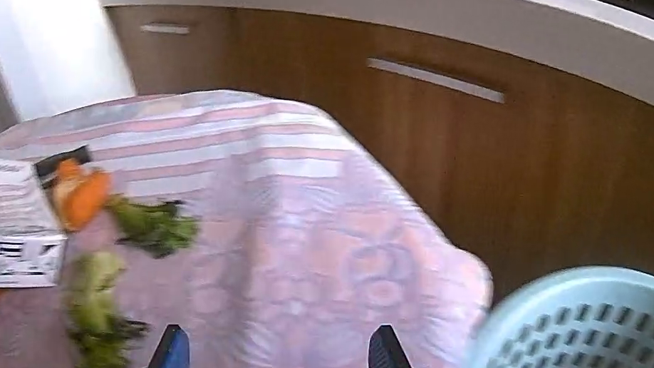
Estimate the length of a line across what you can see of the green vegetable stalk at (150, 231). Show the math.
Actual span ≈ 3.2 cm
Endpoints: (148, 252), (153, 204)
Span in pixels = √((153 - 148)² + (252 - 204)²) = 48 px
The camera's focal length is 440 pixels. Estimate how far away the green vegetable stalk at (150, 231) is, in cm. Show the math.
Depth = focal length × actual span / span in pixels = 440 × 3.2 / 48 = 29.3 cm
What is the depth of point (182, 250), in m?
0.277
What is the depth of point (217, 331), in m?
0.229
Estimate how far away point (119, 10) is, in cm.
73.0
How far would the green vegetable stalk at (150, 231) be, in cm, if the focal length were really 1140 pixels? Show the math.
Depth = focal length × actual span / span in pixels = 1140 × 3.2 / 48 = 76.0 cm
